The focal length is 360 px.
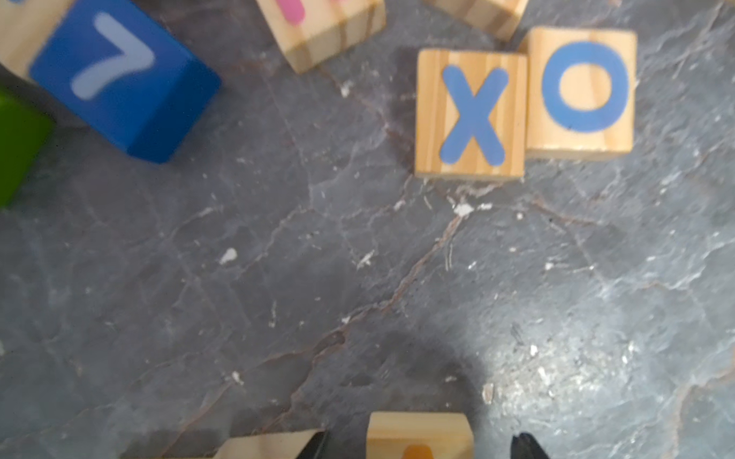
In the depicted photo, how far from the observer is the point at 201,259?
115mm

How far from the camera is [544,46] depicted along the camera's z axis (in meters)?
0.092

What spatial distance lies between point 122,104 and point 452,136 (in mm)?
83

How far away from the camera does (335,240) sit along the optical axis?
0.111 meters

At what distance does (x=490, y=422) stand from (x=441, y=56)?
10.2 centimetres

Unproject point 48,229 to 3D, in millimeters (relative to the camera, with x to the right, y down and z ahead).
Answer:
(-91, 1, 119)

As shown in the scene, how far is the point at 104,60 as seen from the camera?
0.101 meters

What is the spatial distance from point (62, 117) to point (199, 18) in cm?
4.7

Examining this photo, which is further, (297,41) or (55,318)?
(55,318)

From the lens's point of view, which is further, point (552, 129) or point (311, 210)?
point (311, 210)

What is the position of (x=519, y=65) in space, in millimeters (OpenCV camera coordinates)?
(41, -40, 92)

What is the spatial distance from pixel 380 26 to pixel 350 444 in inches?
4.65

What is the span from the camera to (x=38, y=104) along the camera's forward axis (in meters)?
0.119

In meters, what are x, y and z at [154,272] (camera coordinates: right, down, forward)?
(-0.062, 0.012, 0.116)

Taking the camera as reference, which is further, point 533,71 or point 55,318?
point 55,318

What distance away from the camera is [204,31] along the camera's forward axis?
4.52 inches

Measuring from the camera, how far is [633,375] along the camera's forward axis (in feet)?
0.335

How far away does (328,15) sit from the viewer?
0.097 metres

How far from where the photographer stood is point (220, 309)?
0.376 feet
